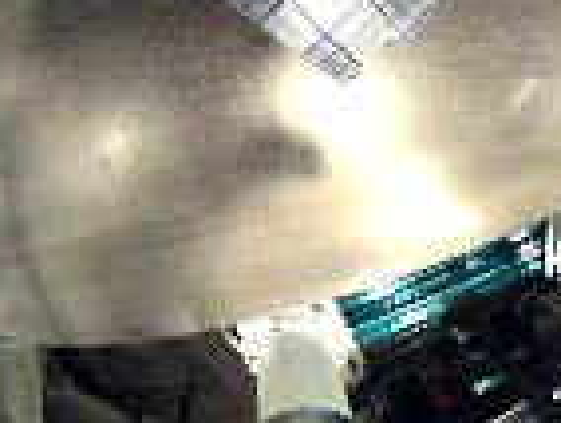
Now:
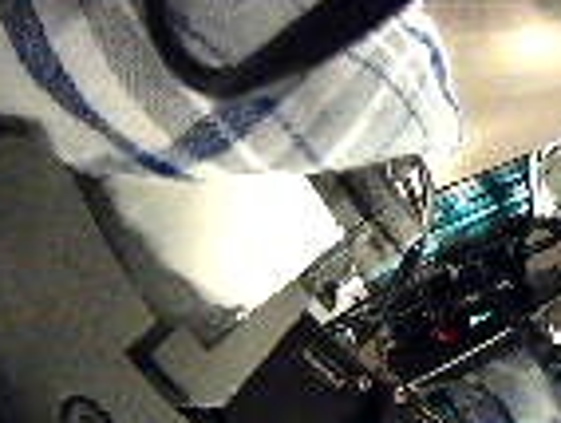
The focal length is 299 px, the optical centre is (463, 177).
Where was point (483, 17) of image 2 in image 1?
[522, 65]
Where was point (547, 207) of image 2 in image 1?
[560, 264]
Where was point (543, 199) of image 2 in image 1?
[557, 257]
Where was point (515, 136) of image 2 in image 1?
[543, 197]
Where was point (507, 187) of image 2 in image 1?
[517, 246]
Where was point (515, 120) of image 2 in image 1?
[545, 180]
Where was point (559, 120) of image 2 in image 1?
out of view
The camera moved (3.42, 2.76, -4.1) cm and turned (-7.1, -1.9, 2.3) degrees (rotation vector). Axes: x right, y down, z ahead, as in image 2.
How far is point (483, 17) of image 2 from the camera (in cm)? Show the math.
Match in image 1: (522, 65)
Lens distortion: too large to triangulate
Depth by eye ≈ 27.2 cm
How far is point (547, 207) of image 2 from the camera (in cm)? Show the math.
Match in image 1: (560, 264)
Lens distortion: too large to triangulate
Depth by eye ≈ 55.2 cm
